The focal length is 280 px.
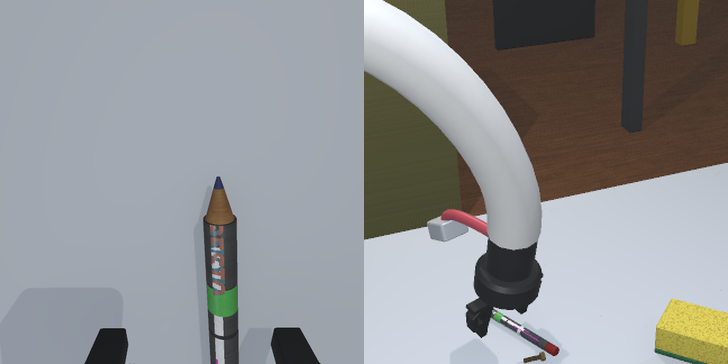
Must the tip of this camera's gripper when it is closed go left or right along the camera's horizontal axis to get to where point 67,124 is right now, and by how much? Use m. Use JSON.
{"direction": "left", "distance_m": 0.046}

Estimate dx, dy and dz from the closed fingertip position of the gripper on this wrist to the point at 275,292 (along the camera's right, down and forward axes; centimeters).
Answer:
(3.2, -1.4, 0.9)

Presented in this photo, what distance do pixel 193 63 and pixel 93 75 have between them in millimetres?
33

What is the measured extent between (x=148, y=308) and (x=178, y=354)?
28mm

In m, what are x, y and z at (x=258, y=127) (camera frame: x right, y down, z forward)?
(0.026, -0.019, 0.097)

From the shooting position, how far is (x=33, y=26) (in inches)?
3.51

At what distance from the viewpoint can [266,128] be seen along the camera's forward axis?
0.097m

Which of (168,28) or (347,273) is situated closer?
(168,28)

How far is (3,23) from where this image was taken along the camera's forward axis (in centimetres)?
8.9

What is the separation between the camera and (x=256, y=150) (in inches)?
3.91

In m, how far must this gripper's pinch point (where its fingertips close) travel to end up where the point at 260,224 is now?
0.049

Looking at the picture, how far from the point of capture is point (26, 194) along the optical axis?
0.347 ft

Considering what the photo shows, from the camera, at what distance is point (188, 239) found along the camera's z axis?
0.361ft

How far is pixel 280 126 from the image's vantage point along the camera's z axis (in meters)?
0.097

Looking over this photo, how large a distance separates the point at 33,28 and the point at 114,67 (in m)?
0.027

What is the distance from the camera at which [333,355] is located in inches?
4.94

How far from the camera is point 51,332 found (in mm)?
125

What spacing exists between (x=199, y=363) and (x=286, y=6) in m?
0.144

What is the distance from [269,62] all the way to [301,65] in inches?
0.41

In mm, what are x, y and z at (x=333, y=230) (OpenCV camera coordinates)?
(58, 18, 108)

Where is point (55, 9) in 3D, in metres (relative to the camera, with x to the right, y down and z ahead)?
(-0.039, -0.053, 0.088)
